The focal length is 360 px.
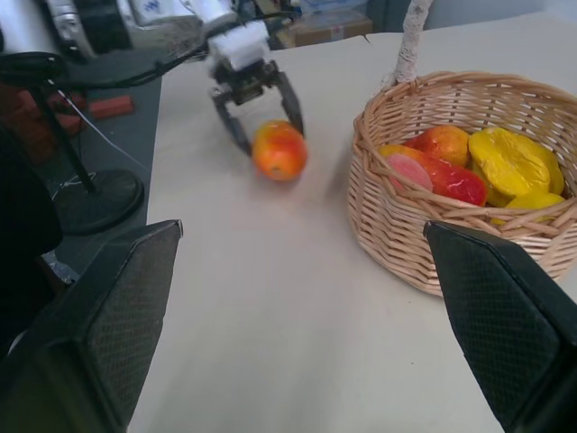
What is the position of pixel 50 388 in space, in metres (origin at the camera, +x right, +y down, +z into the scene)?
(-0.034, 0.026, 0.052)

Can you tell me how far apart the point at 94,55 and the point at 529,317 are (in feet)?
1.298

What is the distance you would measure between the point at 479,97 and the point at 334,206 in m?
0.175

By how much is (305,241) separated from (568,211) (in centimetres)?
19.3

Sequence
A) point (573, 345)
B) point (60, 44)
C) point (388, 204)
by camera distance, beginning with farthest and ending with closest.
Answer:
1. point (60, 44)
2. point (388, 204)
3. point (573, 345)

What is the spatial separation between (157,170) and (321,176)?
7.66 inches

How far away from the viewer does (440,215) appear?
0.728 feet

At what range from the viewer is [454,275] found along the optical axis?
0.286ft

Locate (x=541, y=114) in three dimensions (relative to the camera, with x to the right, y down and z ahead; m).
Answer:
(0.235, -0.091, 0.322)

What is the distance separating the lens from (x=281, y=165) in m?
0.348

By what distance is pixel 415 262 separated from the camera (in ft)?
0.875

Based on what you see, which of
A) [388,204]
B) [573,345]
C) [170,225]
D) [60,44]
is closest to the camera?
[573,345]

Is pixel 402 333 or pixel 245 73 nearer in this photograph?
pixel 402 333

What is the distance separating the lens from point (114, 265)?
0.067 metres

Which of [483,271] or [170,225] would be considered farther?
[170,225]

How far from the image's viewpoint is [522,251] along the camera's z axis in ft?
0.238

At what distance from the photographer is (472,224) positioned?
0.699ft

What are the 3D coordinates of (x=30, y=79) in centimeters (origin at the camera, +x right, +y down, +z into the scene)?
(-23.2, -12.3, 32.4)

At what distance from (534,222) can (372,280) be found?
0.408ft

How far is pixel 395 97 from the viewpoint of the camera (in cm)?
33.4

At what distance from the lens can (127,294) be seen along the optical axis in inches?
2.64

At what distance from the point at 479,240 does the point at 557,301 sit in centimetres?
2.0

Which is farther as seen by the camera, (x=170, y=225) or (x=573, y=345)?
(x=170, y=225)
